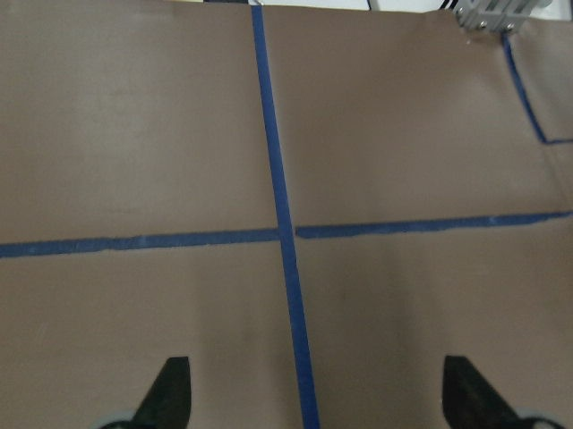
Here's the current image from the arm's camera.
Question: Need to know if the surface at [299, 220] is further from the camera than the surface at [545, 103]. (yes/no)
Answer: No.

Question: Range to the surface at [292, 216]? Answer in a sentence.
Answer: Its depth is about 0.308 metres.

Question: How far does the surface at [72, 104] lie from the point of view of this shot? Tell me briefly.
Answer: Around 0.318 metres.

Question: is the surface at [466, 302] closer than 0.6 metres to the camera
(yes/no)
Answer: Yes.

